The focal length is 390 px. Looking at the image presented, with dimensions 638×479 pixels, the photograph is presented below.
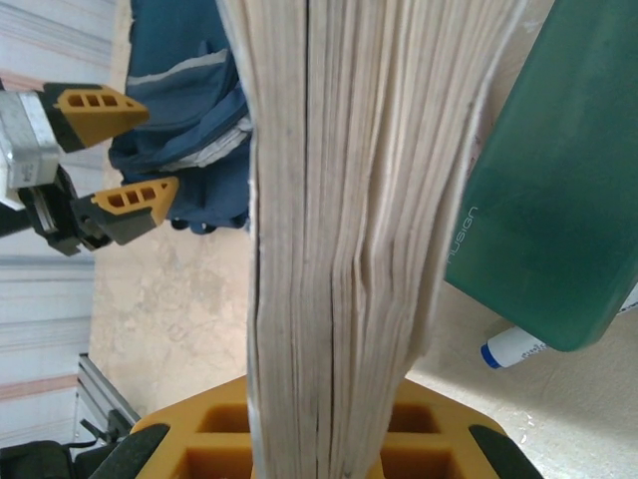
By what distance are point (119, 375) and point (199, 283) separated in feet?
0.953

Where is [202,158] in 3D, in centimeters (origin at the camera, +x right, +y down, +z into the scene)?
(-8.3, -5.7, 28.4)

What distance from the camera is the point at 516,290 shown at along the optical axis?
0.494 feet

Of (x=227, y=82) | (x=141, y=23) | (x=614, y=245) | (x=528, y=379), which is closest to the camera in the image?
(x=614, y=245)

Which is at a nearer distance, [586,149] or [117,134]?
[586,149]

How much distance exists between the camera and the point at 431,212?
5.3cm

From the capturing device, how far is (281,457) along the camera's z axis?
55 mm

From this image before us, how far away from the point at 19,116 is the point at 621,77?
0.276 m

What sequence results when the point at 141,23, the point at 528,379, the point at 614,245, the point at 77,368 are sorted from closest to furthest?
the point at 614,245, the point at 528,379, the point at 141,23, the point at 77,368

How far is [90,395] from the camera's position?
0.680m

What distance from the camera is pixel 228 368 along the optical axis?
366mm

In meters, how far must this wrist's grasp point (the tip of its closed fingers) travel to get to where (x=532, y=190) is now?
0.113

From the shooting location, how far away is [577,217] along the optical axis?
139 millimetres

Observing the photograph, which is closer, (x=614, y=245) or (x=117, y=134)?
(x=614, y=245)

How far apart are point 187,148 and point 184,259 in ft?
0.644

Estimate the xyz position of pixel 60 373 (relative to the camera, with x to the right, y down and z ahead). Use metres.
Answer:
(-0.473, 0.252, 0.718)

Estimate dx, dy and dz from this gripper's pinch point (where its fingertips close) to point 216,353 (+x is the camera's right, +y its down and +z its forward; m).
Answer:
(-0.098, 0.080, 0.288)

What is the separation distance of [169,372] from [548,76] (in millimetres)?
458

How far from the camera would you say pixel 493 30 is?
0.048m

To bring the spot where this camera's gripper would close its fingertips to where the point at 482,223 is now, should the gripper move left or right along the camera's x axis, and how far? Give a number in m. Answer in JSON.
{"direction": "right", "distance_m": 0.069}

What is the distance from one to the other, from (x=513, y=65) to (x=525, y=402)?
162 millimetres

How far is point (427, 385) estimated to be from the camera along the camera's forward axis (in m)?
0.219

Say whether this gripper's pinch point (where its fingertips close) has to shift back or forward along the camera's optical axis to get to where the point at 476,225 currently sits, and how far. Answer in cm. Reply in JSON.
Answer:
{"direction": "forward", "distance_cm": 7.2}

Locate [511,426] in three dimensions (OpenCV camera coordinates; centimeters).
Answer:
(9.3, 9.0, 18.6)

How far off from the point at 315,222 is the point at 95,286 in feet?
2.468

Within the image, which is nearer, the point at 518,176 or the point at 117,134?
the point at 518,176

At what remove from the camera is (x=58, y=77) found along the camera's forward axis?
0.664m
